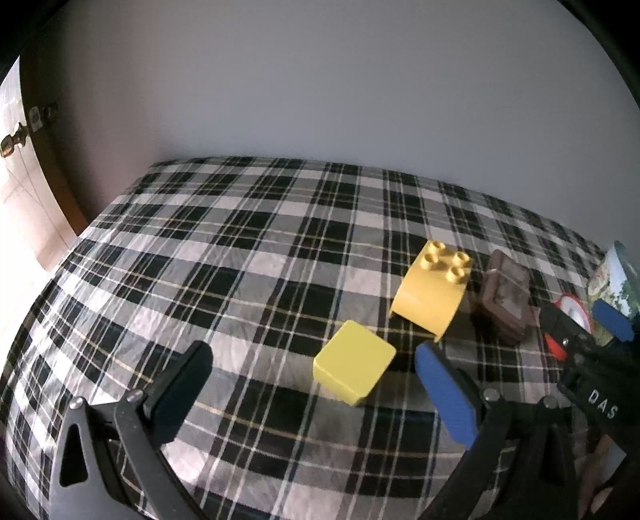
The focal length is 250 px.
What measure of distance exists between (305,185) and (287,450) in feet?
0.770

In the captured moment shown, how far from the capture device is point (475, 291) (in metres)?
0.157

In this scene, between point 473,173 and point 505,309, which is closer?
point 505,309

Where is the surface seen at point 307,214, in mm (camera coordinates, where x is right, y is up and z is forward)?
(-5, 52, 213)

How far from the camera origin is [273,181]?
255 mm

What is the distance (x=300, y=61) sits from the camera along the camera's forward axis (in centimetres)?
19.9

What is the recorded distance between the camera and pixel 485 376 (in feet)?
0.373

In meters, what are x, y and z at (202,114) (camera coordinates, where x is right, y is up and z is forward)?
(-0.154, 0.222, 0.266)

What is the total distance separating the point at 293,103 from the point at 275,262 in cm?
20.6

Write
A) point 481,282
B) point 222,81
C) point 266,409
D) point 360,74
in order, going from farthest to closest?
1. point 222,81
2. point 360,74
3. point 481,282
4. point 266,409

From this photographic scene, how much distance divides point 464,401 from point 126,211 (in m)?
0.354

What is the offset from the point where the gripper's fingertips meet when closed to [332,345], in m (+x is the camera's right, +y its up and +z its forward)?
(0.009, 0.002, -0.022)

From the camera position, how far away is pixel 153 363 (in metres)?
0.121

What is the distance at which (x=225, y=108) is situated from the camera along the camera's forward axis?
0.842 feet

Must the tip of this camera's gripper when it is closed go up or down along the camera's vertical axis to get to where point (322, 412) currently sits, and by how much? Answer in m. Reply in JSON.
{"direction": "down", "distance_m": 0.035}

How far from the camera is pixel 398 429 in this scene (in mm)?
100

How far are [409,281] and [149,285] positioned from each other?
0.591 feet

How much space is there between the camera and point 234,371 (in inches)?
4.81

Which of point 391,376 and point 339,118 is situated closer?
point 391,376

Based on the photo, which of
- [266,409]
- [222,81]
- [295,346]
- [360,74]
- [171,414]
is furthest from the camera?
[222,81]

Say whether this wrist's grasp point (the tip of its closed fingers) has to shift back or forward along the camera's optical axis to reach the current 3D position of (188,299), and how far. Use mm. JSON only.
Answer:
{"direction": "forward", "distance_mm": 23}

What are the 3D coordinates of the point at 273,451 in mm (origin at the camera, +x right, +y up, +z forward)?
(-19, -86, 94)

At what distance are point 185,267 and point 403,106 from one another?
0.275 meters

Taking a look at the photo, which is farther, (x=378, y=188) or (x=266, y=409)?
(x=378, y=188)

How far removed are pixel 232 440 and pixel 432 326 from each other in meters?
0.116

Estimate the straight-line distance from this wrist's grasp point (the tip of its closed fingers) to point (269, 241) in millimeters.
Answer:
90

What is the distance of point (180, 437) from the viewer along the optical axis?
0.094 metres
